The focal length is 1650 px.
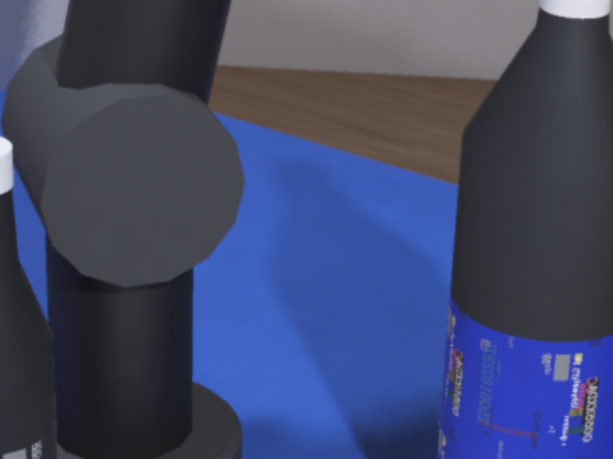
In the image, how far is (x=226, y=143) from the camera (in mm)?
770

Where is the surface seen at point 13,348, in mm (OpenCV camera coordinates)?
(-127, 51, 720)

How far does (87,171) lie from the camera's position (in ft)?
2.467

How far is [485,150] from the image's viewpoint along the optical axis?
71.2cm

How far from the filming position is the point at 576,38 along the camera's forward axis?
2.285ft

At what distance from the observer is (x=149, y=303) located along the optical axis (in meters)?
0.809

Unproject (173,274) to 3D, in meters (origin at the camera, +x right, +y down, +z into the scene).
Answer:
(-0.063, 0.022, 0.789)

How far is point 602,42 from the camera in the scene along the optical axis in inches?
27.60

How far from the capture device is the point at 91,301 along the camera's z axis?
80.5cm

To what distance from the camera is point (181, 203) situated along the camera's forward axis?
77.5 centimetres

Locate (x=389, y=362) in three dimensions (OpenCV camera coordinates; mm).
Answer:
(51, 82, 1021)

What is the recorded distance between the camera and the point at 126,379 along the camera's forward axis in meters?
0.822
